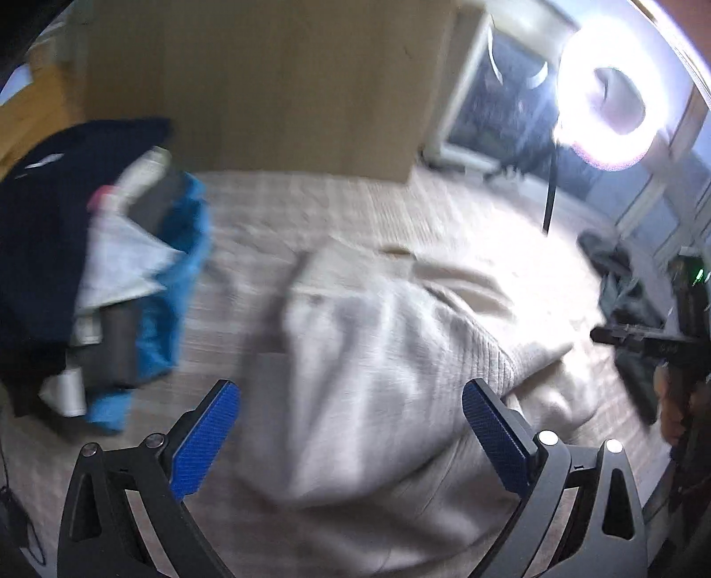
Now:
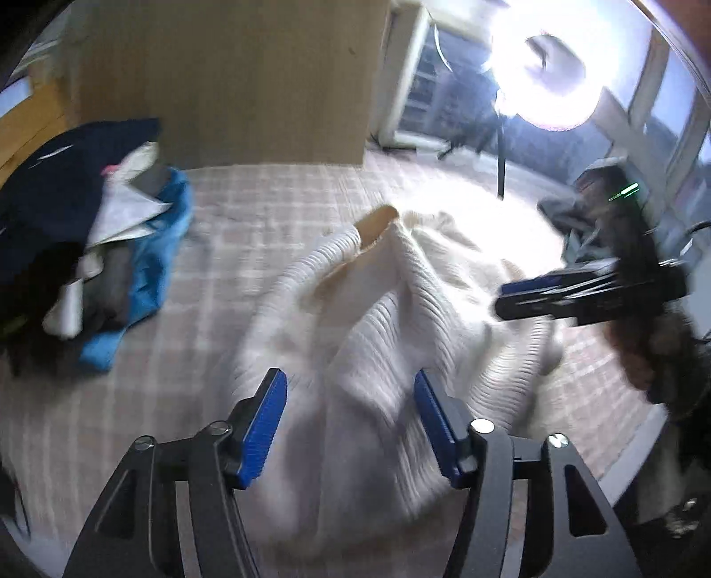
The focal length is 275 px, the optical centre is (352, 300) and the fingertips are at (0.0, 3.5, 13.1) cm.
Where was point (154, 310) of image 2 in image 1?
[167, 369]
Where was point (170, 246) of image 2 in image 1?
[184, 288]
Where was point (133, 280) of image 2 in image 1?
[141, 328]
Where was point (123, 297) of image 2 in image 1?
[129, 353]
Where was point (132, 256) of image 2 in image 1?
[137, 303]
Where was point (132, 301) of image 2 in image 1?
[141, 356]
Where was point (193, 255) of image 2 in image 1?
[212, 298]
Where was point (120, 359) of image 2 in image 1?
[130, 424]
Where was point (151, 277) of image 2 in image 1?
[162, 326]
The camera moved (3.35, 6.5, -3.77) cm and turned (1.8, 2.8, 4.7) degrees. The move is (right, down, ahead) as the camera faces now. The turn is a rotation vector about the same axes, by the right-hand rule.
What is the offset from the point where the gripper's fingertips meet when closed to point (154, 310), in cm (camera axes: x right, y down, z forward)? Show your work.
In image 1: (167, 369)
Lens distortion: too large to triangulate
Depth by eye: about 21.4 cm
Right of the camera: about -19.1 cm
Down from the camera: about 0.9 cm
Offset = (right, down, depth) - fingertips = (-19.1, 0.9, 21.4) - (0.0, 3.5, 13.1) = (-19.1, -2.6, 8.3) cm
Between the fingers? no
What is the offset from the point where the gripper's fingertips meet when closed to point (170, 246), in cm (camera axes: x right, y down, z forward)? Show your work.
In image 1: (184, 288)
Lens distortion: too large to triangulate
Depth by eye: about 24.6 cm
Right of the camera: about -19.7 cm
Down from the camera: about -5.8 cm
Offset = (right, down, depth) - fingertips = (-19.7, -5.8, 24.6) - (0.0, 3.5, 13.1) = (-19.7, -9.3, 11.5) cm
Between the fingers? no
